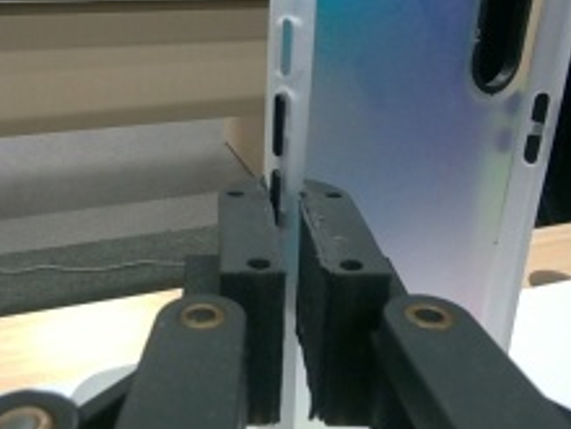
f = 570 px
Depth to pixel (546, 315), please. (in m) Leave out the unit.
0.5
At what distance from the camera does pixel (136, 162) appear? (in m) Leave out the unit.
2.1
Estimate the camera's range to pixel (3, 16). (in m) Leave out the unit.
1.3
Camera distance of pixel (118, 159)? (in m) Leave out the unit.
2.1
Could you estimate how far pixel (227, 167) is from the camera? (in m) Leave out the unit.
2.2
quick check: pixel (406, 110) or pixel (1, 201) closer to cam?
pixel (406, 110)
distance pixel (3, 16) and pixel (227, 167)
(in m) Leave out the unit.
1.0
